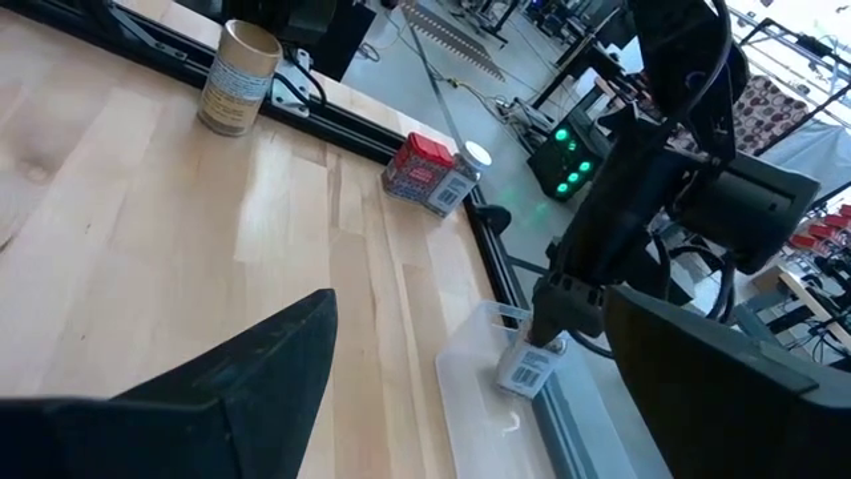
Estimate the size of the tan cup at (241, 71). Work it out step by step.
Actual size ≈ 12.1 cm
Edges: (221, 134), (257, 26)
Apparent size = √((257 − 221)² + (134 − 26)²) = 114 px
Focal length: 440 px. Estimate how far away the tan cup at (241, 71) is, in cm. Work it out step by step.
Distance = focal length × actual size ÷ apparent size = 440 × 12.1 ÷ 114 = 46.7 cm
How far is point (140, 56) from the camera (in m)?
0.477
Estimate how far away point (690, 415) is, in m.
0.076
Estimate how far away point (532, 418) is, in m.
0.465
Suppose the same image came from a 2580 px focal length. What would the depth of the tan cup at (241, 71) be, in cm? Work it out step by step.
Distance = focal length × actual size ÷ apparent size = 2580 × 12.1 ÷ 114 = 273.8 cm
